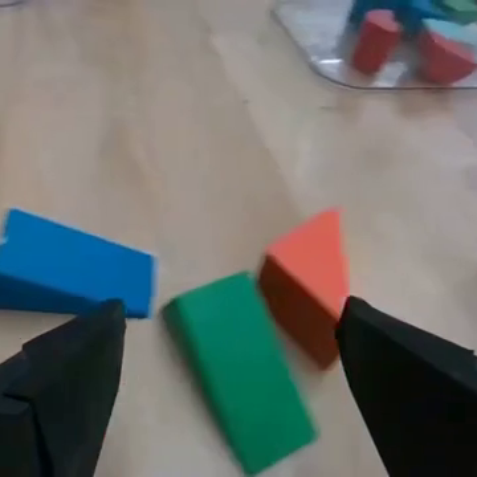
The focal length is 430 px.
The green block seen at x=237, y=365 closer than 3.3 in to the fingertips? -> yes
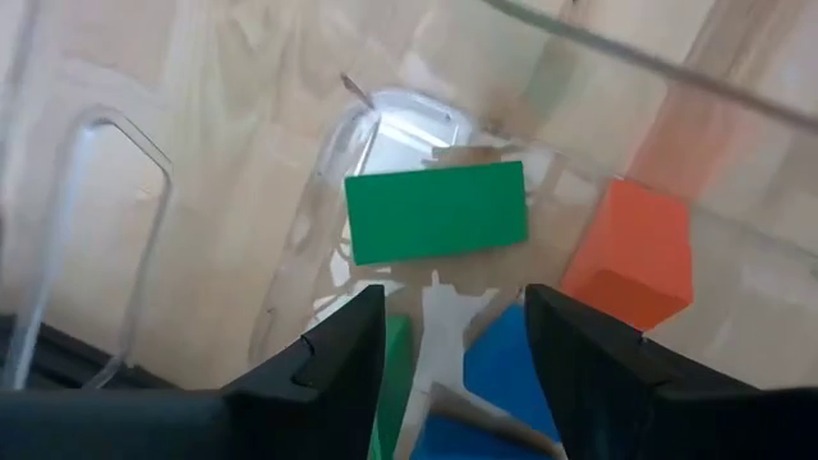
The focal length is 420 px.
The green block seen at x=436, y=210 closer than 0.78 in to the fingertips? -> no
